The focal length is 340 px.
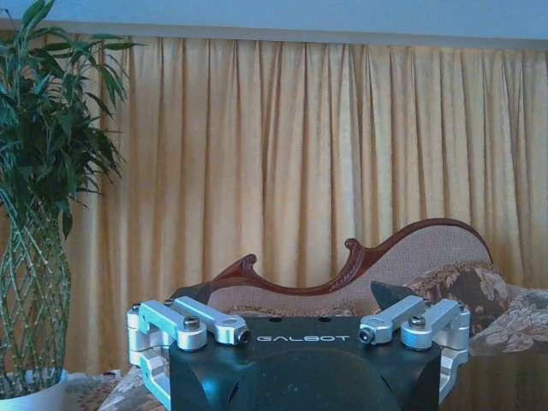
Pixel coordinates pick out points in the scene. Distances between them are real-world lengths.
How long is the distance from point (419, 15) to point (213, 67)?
4.424ft

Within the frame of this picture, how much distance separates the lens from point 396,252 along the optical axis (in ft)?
6.062

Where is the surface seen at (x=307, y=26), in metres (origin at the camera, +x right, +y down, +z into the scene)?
(0.206, -1.154, 2.116)

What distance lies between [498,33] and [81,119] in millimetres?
2577

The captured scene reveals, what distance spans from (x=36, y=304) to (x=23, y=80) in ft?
3.756

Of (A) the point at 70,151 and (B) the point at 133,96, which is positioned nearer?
(A) the point at 70,151

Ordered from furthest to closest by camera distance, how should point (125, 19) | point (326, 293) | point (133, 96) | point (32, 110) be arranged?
point (133, 96), point (125, 19), point (326, 293), point (32, 110)

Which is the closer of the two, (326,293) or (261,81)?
(326,293)

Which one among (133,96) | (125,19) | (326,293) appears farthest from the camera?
(133,96)

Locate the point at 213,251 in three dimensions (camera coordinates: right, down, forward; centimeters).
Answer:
(-42.1, 28.4, 231.5)

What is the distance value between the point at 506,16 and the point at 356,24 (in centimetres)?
87.5

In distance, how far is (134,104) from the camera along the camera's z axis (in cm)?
228.9

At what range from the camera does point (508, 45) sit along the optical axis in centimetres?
250.3

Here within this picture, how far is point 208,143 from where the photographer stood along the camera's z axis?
2330mm

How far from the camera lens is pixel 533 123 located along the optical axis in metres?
2.558

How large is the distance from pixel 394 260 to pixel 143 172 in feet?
5.530

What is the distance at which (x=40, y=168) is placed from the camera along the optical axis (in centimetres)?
149.6

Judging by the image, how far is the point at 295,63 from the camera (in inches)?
94.60

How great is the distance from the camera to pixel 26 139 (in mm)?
1455

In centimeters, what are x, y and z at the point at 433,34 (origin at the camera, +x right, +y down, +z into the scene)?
(104.9, -115.9, 221.3)

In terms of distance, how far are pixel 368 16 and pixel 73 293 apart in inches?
99.35

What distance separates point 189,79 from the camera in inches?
91.77
